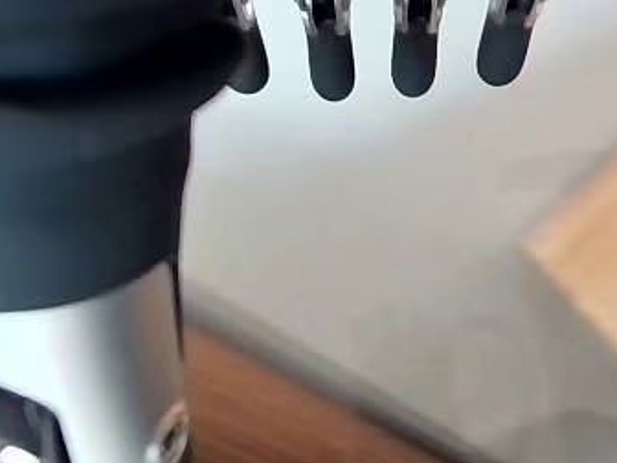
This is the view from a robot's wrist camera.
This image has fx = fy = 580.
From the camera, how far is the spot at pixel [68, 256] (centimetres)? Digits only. 7.9
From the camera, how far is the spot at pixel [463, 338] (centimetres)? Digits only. 68.8
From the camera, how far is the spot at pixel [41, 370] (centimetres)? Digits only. 9.5
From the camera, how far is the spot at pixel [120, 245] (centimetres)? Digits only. 8.5
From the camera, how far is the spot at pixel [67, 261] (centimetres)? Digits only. 8.0
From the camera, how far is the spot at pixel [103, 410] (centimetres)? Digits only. 10.3
